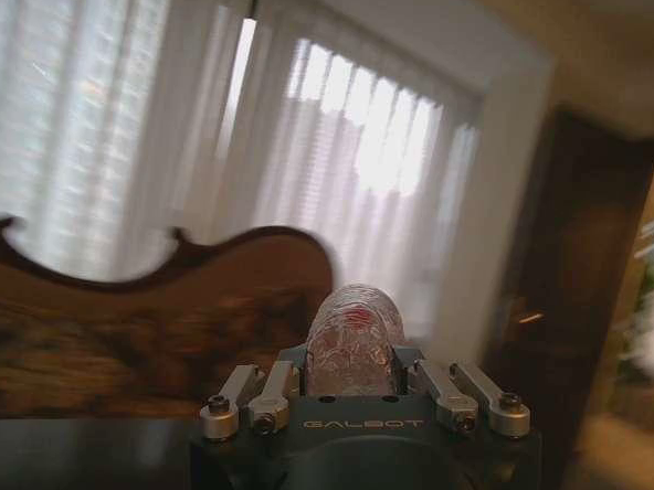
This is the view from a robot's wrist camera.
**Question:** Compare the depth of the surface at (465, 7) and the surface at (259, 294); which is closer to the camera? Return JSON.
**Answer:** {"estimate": "surface at (259, 294)"}

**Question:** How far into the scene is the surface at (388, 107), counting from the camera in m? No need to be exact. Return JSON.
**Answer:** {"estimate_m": 2.6}

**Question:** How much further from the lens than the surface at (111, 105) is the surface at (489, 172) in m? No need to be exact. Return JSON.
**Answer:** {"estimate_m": 0.5}

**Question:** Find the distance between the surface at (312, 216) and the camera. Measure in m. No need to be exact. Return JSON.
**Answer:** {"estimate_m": 2.4}

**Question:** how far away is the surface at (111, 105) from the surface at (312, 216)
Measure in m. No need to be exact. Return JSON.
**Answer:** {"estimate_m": 1.1}

